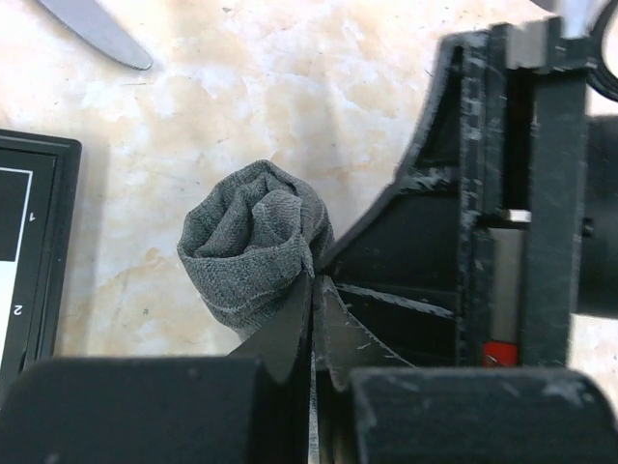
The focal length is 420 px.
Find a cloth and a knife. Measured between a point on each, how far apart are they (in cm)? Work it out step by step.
Cloth: at (258, 231), depth ≈ 15.3 cm
Knife: at (116, 39), depth ≈ 19.4 cm
Offset across the image ≈ 11.5 cm
Depth offset = 19.4 - 15.3 = 4.1 cm
Total distance = sqrt(offset across the image^2 + depth offset^2) = sqrt(11.5^2 + 4.1^2) = 12.2 cm
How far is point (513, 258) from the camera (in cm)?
9.9
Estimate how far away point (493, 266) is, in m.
0.101
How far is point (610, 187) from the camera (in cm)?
9.6
